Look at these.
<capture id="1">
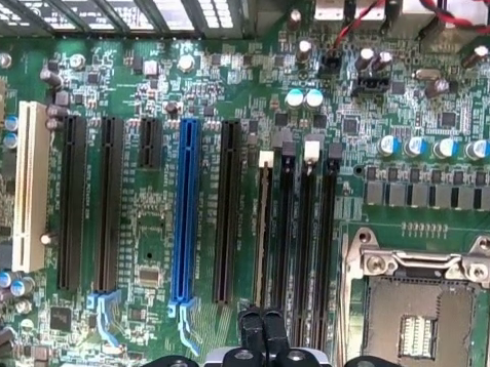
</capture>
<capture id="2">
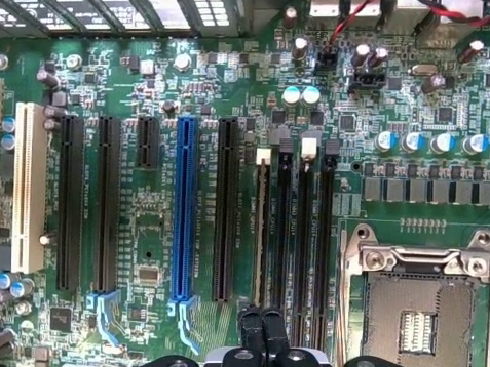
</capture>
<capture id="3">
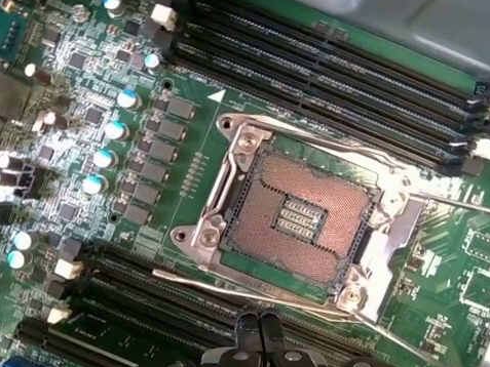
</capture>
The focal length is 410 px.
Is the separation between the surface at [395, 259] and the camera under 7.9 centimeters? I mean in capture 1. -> no
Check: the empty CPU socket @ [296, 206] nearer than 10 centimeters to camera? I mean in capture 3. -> no
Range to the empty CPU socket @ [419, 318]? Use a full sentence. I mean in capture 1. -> The camera's distance to the empty CPU socket @ [419, 318] comes out to 19.3 centimeters.
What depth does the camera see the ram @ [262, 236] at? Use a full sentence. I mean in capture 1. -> The z-distance from the camera to the ram @ [262, 236] is 19.6 centimeters.
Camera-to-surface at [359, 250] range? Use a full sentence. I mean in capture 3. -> In camera coordinates, the surface at [359, 250] has a depth of 18.4 centimeters.
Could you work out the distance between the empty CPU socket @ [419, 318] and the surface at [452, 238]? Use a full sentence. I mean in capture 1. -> Between the empty CPU socket @ [419, 318] and the surface at [452, 238], the distance is 4.2 centimeters.
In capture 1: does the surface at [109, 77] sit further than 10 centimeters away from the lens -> yes
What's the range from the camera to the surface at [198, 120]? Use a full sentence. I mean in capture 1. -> From where the picture was taken, the surface at [198, 120] is about 20.3 centimeters away.
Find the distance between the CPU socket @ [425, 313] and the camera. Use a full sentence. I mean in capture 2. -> The camera sees the CPU socket @ [425, 313] at a depth of 19.3 centimeters.
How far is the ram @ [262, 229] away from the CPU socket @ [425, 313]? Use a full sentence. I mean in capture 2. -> A string stretched from the ram @ [262, 229] to the CPU socket @ [425, 313] would measure 8.8 centimeters.
